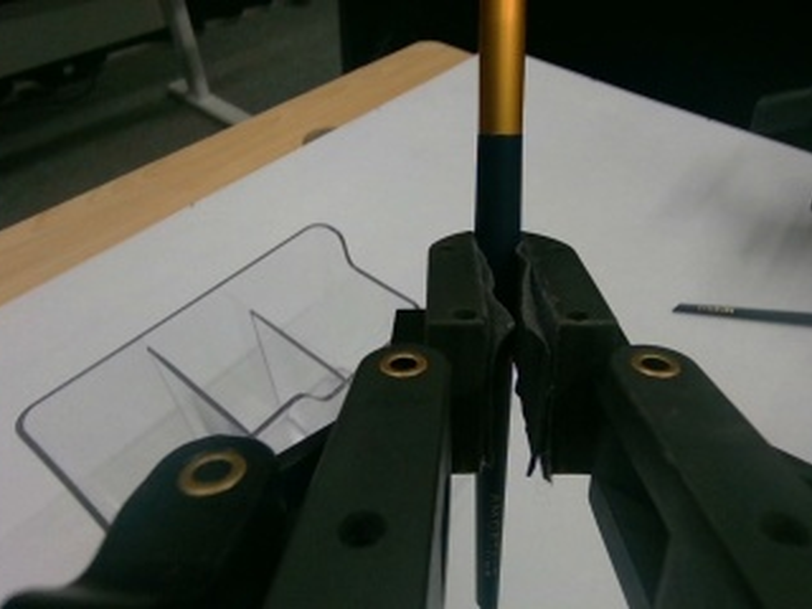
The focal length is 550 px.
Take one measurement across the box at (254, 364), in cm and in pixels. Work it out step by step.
True span ≈ 12.8 cm
Edges: (66, 486), (384, 281)
Span in pixels = √((384 − 66)² + (486 − 281)²) = 378 px
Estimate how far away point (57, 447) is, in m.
0.167
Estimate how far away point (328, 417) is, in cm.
19.6
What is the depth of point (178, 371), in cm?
18.8
